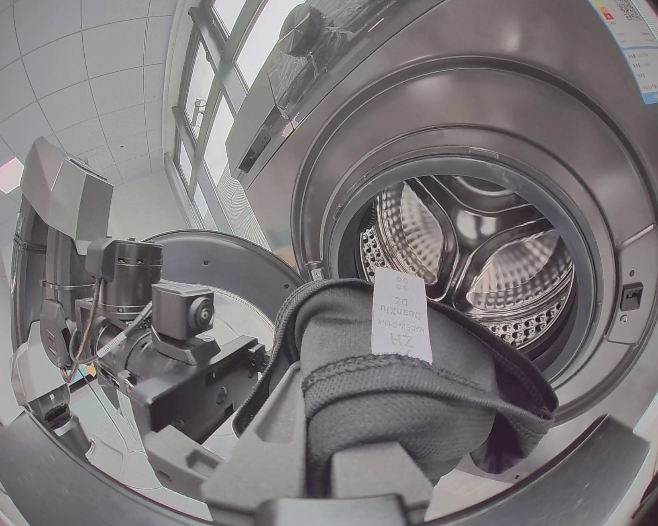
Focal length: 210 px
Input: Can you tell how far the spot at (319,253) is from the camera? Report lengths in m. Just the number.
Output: 0.32
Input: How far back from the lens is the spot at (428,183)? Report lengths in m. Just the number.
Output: 0.42
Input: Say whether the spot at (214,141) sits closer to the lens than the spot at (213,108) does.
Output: No
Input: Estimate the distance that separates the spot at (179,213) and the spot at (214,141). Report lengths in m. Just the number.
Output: 2.16
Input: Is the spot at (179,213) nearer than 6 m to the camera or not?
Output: Yes
